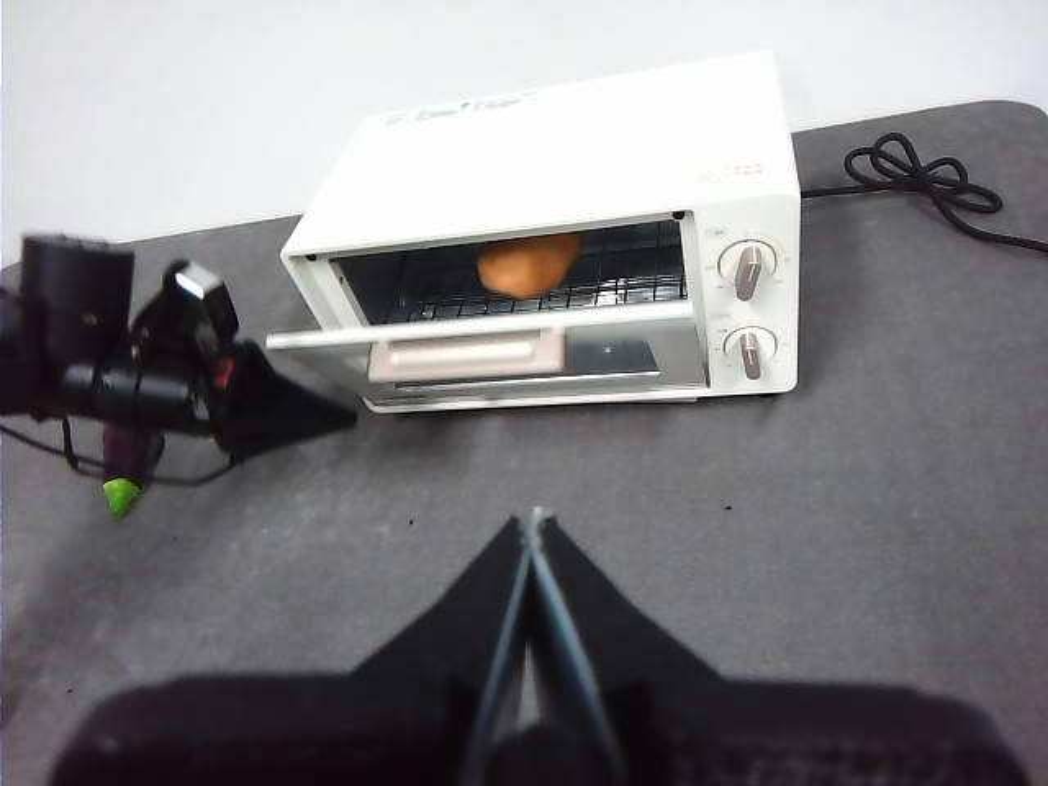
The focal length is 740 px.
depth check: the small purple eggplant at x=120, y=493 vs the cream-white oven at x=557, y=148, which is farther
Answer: The small purple eggplant, by depth.
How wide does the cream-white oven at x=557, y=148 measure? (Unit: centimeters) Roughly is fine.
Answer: Close to 35 centimeters.
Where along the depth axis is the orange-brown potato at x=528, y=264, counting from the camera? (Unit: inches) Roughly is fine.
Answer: 21 inches or so.
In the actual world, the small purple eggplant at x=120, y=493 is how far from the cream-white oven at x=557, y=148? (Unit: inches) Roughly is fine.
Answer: 19 inches
